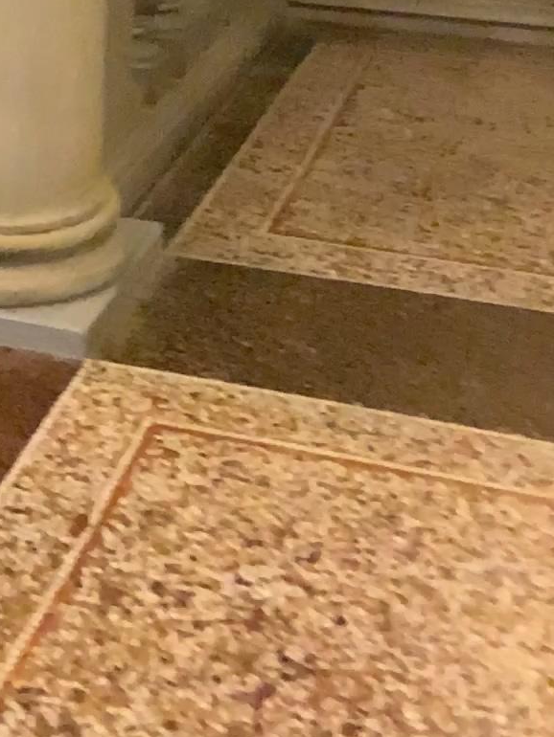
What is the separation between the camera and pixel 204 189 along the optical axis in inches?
143

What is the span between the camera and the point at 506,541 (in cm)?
246

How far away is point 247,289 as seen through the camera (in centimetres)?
318

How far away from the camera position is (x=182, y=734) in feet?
6.66

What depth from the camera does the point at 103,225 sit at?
9.65 ft

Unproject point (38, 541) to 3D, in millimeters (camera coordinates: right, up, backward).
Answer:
(-364, -263, -2371)

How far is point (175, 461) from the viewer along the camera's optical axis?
102 inches

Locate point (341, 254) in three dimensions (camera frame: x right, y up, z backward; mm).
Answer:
(141, 251, -3365)

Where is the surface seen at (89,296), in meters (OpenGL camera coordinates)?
(-0.36, 0.14, -2.92)

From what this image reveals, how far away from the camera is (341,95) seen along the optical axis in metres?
4.35

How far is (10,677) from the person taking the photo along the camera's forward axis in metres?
2.10

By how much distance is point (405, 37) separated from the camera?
16.0 ft
